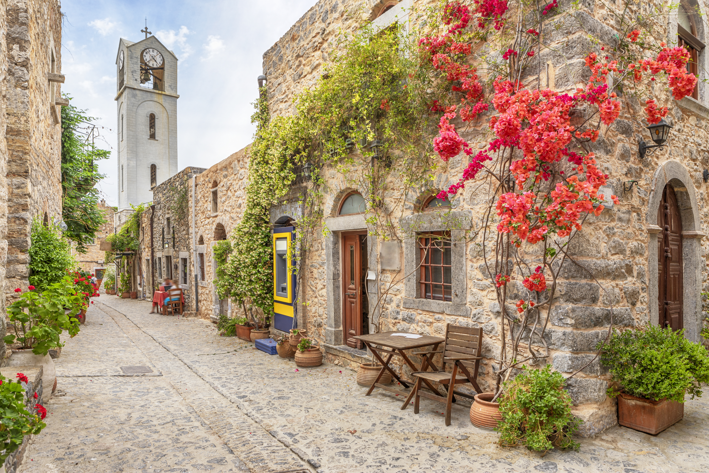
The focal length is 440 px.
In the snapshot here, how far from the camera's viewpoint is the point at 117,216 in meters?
24.2

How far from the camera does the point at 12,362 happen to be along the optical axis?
430 cm

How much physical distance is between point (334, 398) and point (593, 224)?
10.5 feet

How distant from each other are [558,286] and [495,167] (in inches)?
49.5

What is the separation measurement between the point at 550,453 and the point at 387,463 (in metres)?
1.28

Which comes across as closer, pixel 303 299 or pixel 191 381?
pixel 191 381

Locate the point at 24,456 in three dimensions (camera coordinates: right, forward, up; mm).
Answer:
(-2448, 3281, -1632)

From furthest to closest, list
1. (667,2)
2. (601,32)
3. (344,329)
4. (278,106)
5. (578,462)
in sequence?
(278,106), (344,329), (667,2), (601,32), (578,462)

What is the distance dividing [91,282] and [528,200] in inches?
294

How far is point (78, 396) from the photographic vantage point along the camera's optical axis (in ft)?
16.1

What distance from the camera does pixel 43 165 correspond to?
725 centimetres

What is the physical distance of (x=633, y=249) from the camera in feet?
13.9

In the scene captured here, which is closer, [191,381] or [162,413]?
[162,413]

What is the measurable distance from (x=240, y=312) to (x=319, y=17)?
6134mm

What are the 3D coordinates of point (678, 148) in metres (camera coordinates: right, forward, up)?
(3.72, 5.09, 1.02)

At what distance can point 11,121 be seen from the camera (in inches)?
221

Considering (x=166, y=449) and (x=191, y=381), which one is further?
(x=191, y=381)

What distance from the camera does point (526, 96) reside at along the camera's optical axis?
3.60 m

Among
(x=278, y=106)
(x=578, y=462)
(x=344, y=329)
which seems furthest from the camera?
(x=278, y=106)

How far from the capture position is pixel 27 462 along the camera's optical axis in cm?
323

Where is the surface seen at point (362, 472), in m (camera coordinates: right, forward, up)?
(0.06, 3.22, -1.72)

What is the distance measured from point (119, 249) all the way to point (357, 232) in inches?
640

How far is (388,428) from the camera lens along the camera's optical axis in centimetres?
402
